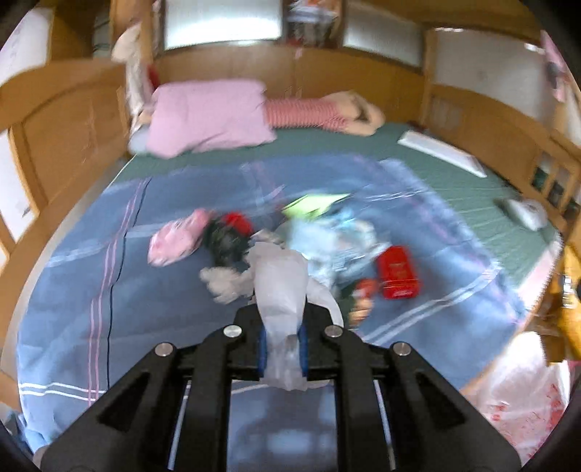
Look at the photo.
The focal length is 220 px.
> Could you check which is nearer to the camera, the pink pillow at column 211, row 116 or the pink wrapper at column 174, row 240? Reply in plain English.
That would be the pink wrapper.
> From where the camera stands, is the green paper at column 312, row 205 or the striped plush toy at column 327, row 109 closer? Reply in plain English.
The green paper sits closer.
> Say whether the blue blanket at column 109, row 291 is located less than 50 cm from the camera that shot this.
Yes.
